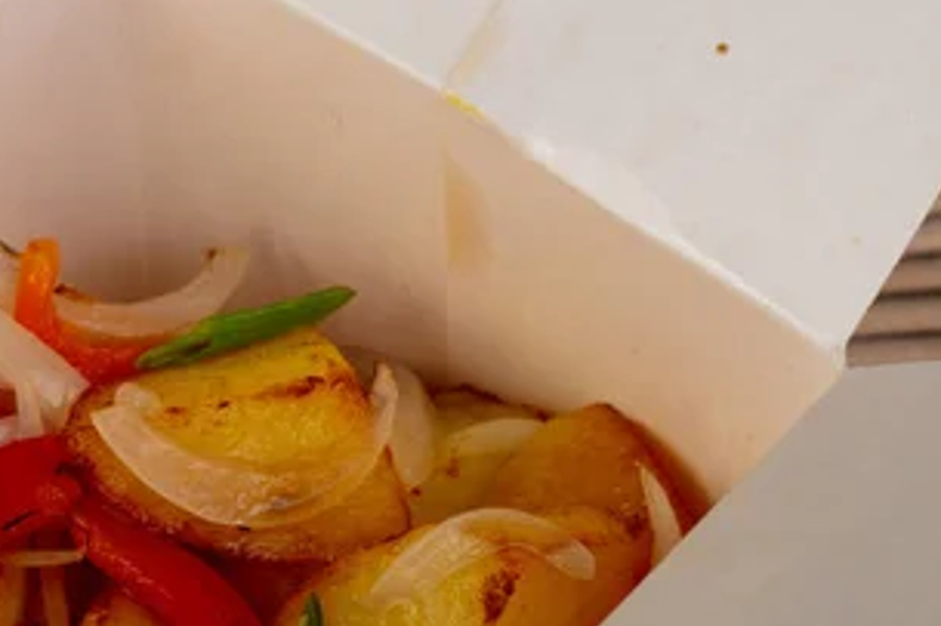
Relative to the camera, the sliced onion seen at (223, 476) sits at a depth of 0.365 m.
